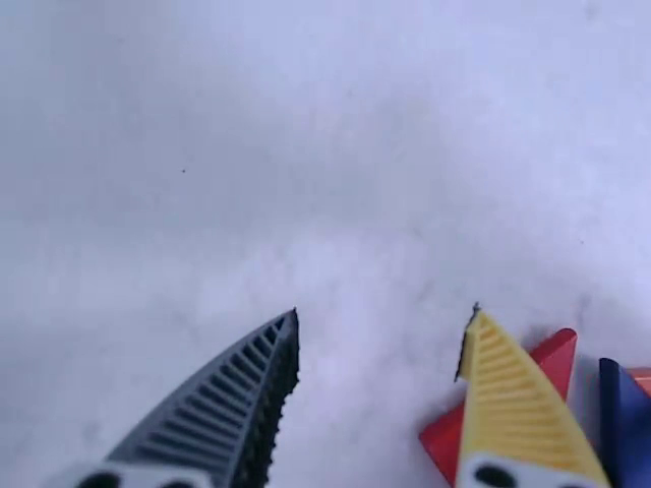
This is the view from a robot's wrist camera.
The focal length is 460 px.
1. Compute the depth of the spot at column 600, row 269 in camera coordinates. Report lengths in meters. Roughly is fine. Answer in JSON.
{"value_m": 0.17}
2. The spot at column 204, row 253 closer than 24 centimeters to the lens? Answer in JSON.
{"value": true}
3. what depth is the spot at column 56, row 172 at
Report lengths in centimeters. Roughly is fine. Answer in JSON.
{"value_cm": 15}
